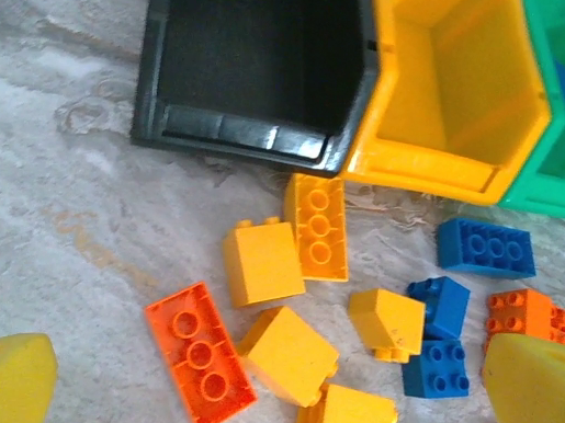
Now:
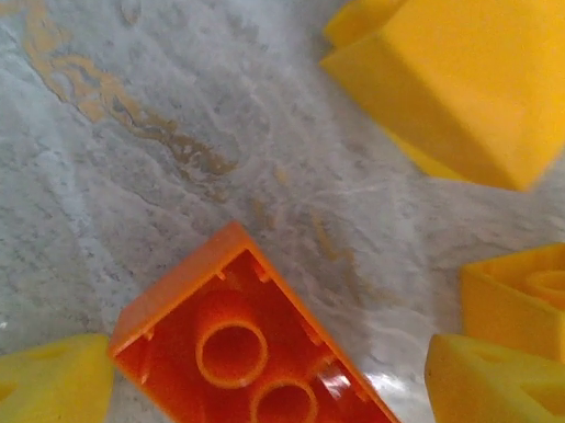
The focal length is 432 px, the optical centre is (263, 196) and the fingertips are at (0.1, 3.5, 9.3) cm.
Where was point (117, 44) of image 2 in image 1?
[110, 239]
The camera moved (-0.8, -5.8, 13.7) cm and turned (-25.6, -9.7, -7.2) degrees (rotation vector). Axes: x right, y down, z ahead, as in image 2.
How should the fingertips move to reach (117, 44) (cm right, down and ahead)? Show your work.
Match in image 1: (110, 239)
Lens distortion: small
Corrected for the turn = (110, 239) rotated by (25.6, 9.7, 7.2) degrees = (190, 26)
Disparity in x = 190 - 117 = 73 px
Pixels from centre = 190 - 263 = -73 px
Depth = (focal length · move right - pixels from centre · move ahead) / disparity = (432 · (-0.8) - (-73) · 13.7) / 73 = (-345.6 - (-1000.1)) / 73 = 654.5 / 73 = 9.0 cm
Right of the camera = (x - centre x) · depth / focal length = (117 - 263) · 9.0 / 432 = -3.0 cm
Down from the camera = (y - centre y) · depth / focal length = (44 - 196) · 9.0 / 432 = -3.2 cm
From the fingertips = (right, down, depth) - fingertips = (-3.0, -3.2, 9.0) - (0.1, 3.5, 9.3) = (-3.1, -6.7, -0.3) cm
Would the fingertips close on that exact spot? no
